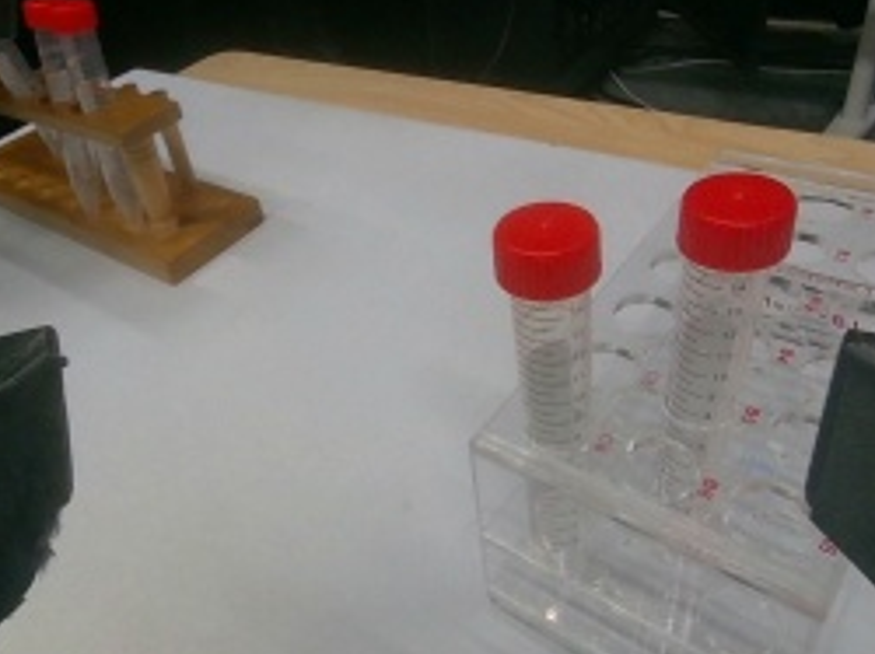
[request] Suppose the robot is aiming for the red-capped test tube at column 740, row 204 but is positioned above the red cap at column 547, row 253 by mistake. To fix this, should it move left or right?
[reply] right
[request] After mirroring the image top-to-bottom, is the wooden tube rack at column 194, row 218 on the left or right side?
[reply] left
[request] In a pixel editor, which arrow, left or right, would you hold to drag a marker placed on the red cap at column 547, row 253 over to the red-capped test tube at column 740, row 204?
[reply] right
